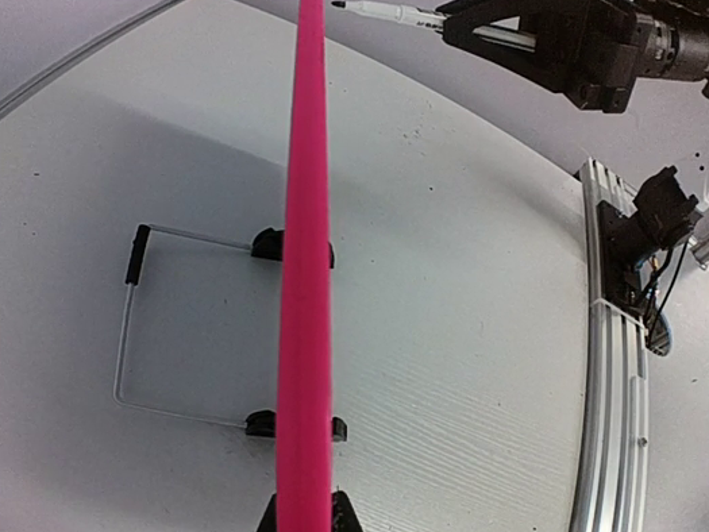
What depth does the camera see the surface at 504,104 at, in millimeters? Roughly 693 millimeters
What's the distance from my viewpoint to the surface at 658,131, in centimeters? Roughly 63.0 centimeters
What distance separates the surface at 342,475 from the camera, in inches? Roughly 12.6 inches
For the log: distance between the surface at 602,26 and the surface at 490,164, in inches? Roughly 16.3 inches
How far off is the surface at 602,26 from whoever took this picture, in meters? Roughly 0.205 meters
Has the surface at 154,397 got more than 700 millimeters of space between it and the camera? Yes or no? No
